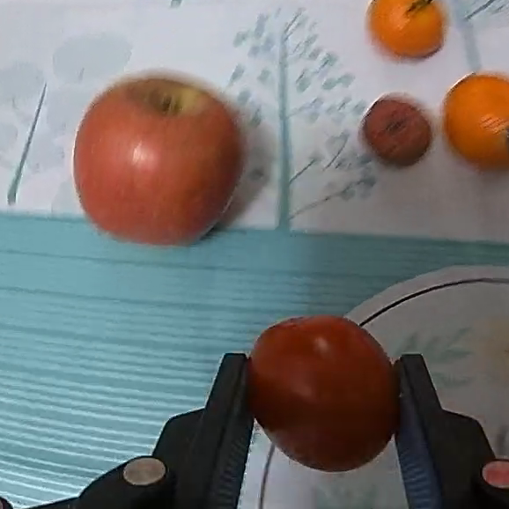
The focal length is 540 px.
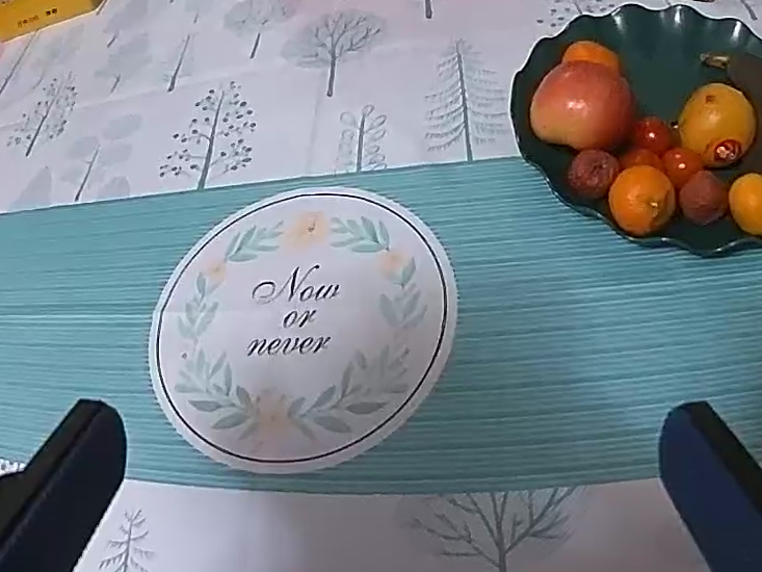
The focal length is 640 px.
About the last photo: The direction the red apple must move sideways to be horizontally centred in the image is left.
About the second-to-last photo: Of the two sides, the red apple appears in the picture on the left.
